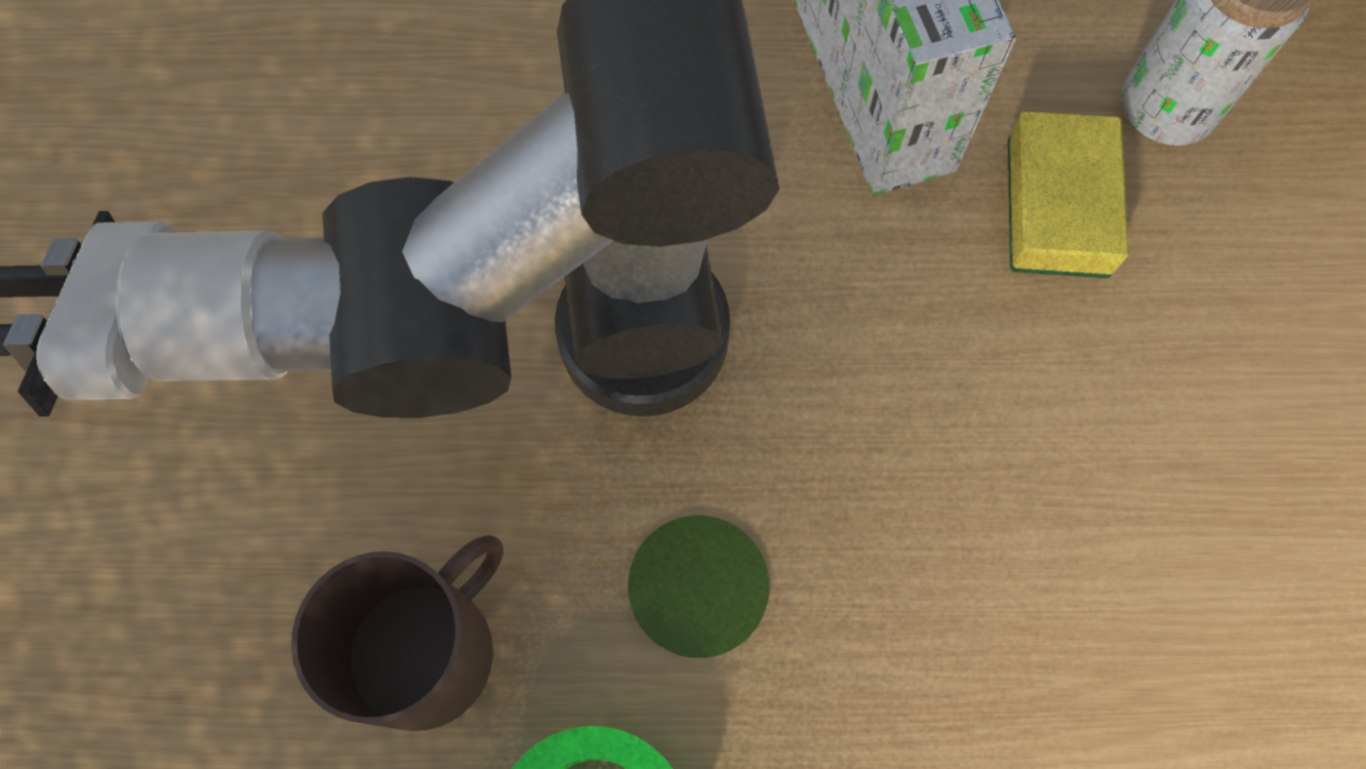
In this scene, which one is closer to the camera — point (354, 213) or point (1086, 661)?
point (354, 213)

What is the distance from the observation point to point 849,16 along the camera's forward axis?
2.458 feet

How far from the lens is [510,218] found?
20.38 inches

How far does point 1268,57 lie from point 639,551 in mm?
499

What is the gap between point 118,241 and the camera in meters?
0.59

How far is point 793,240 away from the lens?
2.628 feet

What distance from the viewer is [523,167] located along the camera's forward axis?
51.2 cm

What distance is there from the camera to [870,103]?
2.487 ft

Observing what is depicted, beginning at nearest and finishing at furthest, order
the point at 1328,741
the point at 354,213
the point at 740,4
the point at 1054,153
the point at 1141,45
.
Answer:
the point at 740,4 → the point at 354,213 → the point at 1328,741 → the point at 1054,153 → the point at 1141,45

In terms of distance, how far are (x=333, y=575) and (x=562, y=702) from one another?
0.547ft

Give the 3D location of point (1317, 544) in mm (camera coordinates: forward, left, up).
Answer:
(734, -400, -101)

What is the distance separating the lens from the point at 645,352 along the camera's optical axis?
672 mm

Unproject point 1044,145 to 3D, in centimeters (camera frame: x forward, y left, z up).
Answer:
(78.4, -24.3, 16.1)

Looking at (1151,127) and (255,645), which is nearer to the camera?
(255,645)

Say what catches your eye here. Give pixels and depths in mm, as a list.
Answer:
- sponge [1066, 195]: 772 mm
- coaster [699, 586]: 722 mm

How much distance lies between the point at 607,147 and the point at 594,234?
0.06m

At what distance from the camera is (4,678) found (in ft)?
2.32

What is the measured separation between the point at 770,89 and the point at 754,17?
2.45 inches
